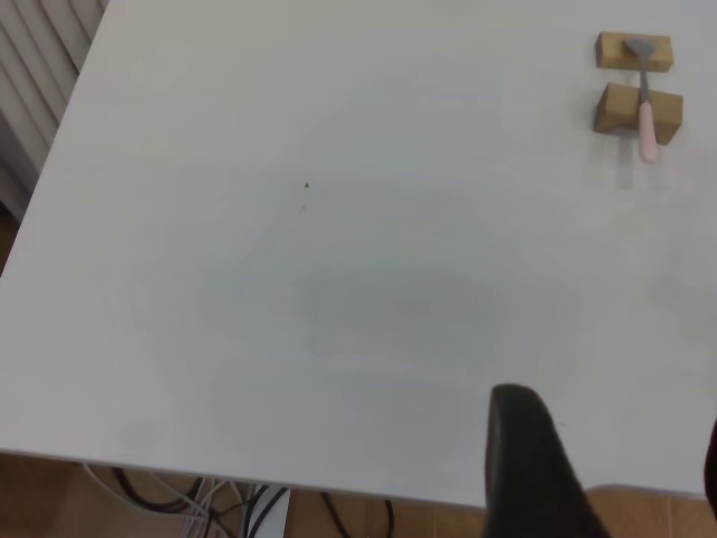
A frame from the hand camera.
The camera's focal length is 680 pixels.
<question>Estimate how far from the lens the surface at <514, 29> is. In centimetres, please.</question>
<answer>62.5 centimetres</answer>
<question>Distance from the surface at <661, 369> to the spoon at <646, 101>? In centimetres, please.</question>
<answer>21.2 centimetres</answer>
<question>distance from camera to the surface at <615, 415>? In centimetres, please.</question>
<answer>47.0 centimetres</answer>
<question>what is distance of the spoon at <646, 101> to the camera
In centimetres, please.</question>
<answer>54.4 centimetres</answer>
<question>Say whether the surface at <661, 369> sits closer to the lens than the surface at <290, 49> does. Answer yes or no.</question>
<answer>Yes</answer>
